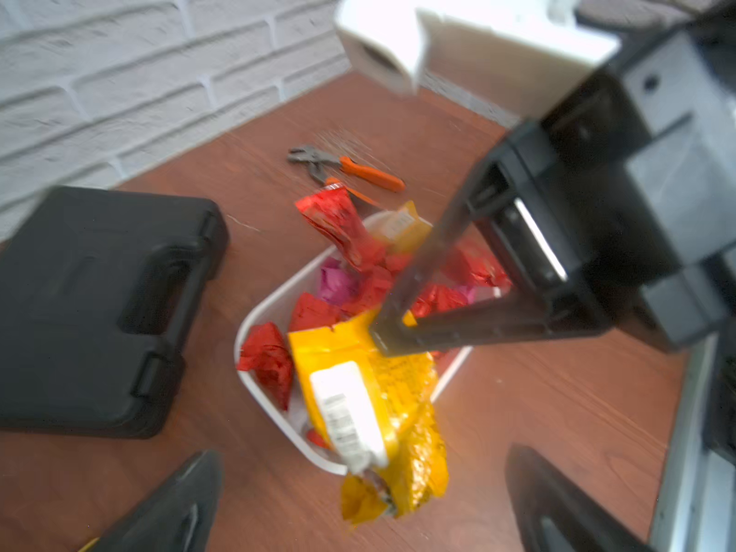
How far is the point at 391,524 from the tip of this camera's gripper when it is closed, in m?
0.21

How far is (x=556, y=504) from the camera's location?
0.07 metres

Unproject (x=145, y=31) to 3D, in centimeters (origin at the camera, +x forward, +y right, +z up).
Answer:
(42.1, -30.0, 30.8)

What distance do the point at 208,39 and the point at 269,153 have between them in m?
0.18

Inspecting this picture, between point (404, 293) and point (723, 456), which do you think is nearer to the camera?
point (404, 293)

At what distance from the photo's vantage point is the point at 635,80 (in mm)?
70

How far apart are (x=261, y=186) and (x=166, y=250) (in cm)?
18.8

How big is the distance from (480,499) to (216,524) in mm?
222

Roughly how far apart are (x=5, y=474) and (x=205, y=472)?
1.075 ft

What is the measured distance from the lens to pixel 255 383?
9.71 inches

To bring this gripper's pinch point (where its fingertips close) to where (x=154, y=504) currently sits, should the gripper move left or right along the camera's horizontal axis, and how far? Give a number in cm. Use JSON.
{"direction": "left", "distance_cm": 4.7}

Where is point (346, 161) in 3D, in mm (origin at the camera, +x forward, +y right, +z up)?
(485, -34, 166)

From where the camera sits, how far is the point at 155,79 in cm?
45.5

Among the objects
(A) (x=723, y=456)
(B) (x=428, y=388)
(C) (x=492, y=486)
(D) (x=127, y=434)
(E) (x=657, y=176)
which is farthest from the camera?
(A) (x=723, y=456)

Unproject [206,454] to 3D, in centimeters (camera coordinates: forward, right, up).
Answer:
(8.6, -4.6, -4.7)

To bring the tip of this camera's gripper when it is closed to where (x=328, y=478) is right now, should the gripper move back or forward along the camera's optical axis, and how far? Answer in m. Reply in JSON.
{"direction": "forward", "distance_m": 0.174}

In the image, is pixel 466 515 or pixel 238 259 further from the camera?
pixel 238 259

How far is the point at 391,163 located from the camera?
51.5 centimetres

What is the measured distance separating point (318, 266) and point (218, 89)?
0.41 m

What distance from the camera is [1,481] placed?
25.0 cm

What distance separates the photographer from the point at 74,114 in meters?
0.41

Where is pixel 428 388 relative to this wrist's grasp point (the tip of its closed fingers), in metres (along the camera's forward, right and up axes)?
(0.056, 0.030, 0.001)

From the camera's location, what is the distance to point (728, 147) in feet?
0.22

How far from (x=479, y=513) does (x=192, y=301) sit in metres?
0.32

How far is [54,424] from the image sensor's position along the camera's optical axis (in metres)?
0.23

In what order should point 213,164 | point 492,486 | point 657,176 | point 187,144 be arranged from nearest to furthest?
point 657,176 < point 492,486 < point 213,164 < point 187,144

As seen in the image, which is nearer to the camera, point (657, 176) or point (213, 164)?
point (657, 176)
